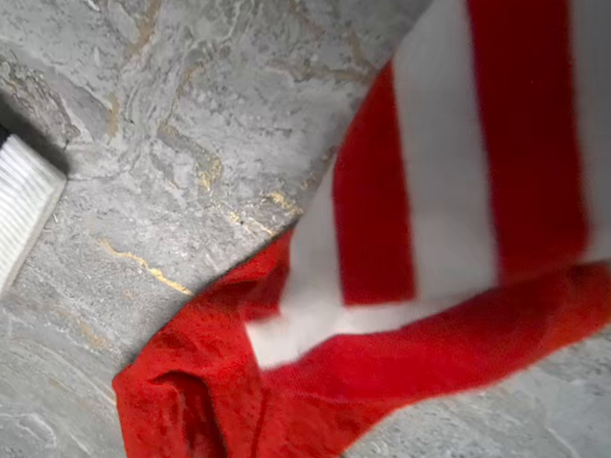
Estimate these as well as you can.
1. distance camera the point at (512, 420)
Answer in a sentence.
In camera coordinates, the point at (512, 420) has a depth of 0.164 metres.
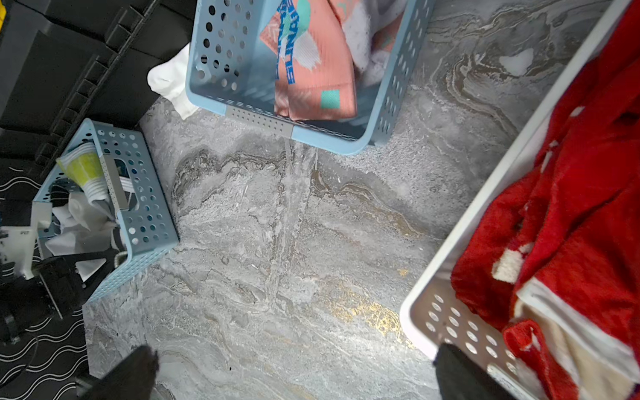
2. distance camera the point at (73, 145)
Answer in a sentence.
In camera coordinates, the point at (73, 145) has a depth of 0.421 metres.
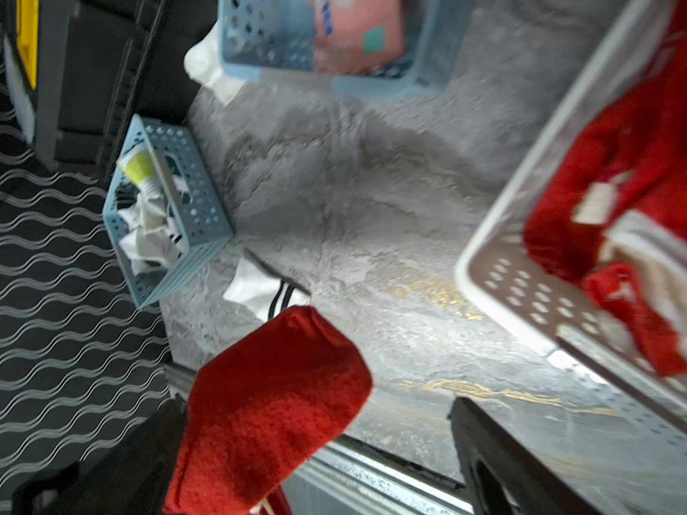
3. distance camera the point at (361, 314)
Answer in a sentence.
In camera coordinates, the point at (361, 314) has a depth of 0.340 metres.
